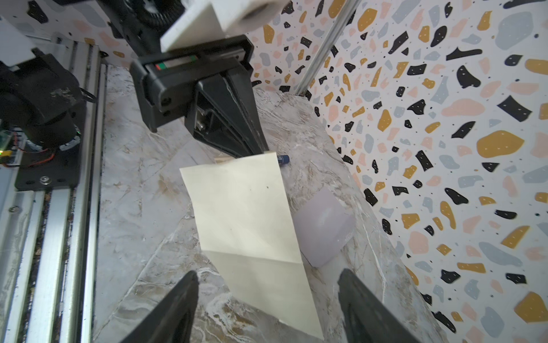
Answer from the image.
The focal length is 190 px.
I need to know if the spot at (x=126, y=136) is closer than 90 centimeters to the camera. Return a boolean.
true
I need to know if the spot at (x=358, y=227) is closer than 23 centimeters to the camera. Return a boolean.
false
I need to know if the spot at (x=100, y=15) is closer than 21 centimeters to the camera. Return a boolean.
false
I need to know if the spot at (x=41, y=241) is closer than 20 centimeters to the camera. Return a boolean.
false
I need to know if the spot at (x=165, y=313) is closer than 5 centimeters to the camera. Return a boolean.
false
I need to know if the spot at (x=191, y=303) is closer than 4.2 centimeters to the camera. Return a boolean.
false
